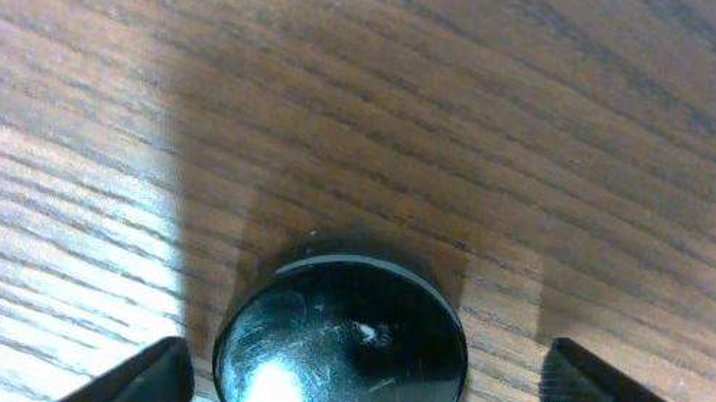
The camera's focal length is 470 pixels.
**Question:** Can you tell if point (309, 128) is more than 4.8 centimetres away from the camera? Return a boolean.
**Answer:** True

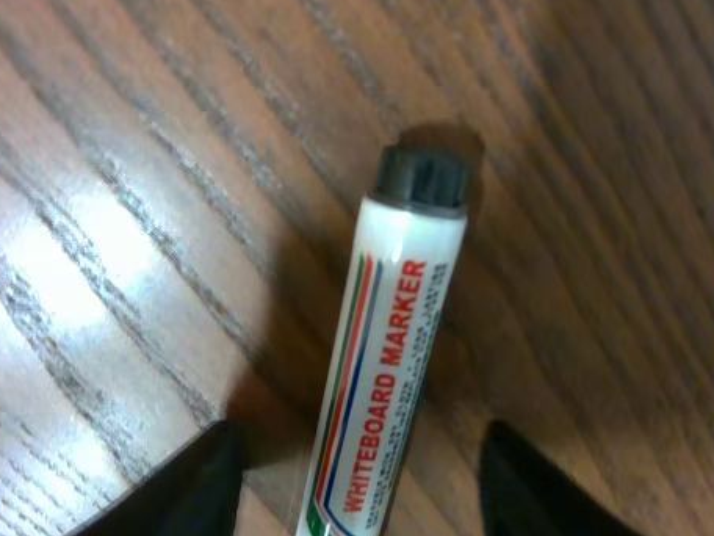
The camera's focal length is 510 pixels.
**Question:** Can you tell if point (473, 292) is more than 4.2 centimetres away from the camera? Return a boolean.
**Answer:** True

